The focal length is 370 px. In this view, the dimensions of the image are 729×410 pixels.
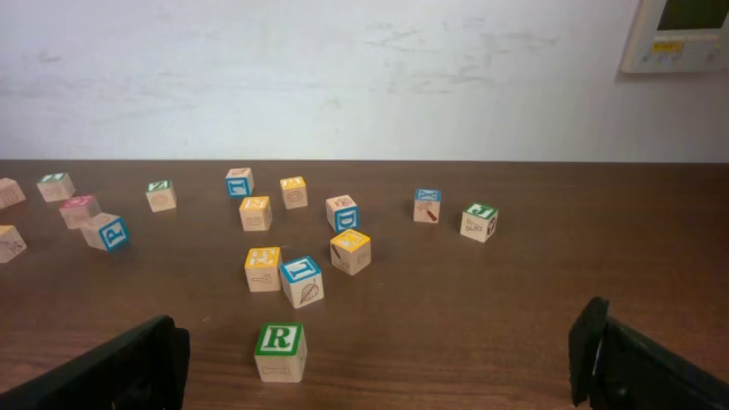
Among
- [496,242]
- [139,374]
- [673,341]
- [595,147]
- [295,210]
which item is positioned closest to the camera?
[139,374]

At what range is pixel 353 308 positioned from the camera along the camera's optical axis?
33.6cm

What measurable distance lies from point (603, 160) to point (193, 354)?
2.144 feet

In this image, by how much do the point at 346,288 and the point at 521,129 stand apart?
41.2cm

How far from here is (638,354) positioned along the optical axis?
0.231 feet

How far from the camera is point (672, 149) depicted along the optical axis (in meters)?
0.595

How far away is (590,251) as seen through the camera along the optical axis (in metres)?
0.400

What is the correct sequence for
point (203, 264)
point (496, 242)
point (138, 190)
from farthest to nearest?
point (138, 190)
point (496, 242)
point (203, 264)

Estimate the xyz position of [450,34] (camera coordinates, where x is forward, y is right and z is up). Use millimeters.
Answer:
(531, 129, 244)

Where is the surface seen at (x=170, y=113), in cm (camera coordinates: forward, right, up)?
(61.4, -31.9, 15.1)

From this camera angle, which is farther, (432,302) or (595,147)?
(595,147)

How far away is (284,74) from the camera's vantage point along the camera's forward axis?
57.3cm

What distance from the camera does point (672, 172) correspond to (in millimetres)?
567

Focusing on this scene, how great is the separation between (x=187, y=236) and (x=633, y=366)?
0.457 metres

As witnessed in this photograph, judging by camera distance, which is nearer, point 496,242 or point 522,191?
point 496,242

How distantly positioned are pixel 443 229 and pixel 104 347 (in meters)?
0.401

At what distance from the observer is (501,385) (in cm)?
26.5

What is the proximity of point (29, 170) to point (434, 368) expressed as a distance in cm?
74.3

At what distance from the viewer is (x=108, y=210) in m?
0.505

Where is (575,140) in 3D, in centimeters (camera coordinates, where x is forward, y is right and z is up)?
(59.7, 34.9, 10.3)

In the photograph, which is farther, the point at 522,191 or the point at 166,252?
the point at 522,191

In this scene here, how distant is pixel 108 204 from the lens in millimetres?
518

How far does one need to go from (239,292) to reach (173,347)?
28.5cm
